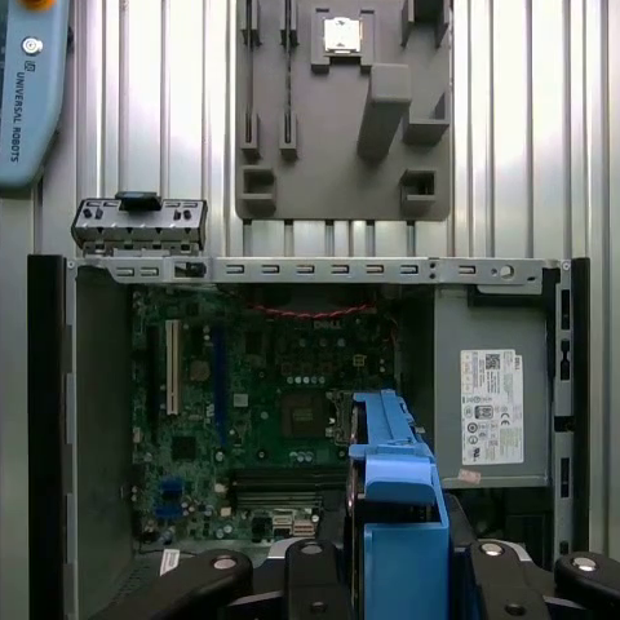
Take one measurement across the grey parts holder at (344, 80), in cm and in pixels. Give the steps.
Actual span ≈ 20.1 cm
Edges: (237, 110), (450, 110)
Span in pixels = 450 - 237 = 213 px
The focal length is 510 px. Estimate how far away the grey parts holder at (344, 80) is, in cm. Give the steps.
Depth = focal length * actual span / span in pixels = 510 * 20.1 / 213 = 48.1 cm
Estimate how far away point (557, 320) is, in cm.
33.8
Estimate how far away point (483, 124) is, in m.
0.510
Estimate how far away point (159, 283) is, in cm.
32.2
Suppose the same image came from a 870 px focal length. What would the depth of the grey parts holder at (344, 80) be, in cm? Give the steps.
Depth = focal length * actual span / span in pixels = 870 * 20.1 / 213 = 82.1 cm
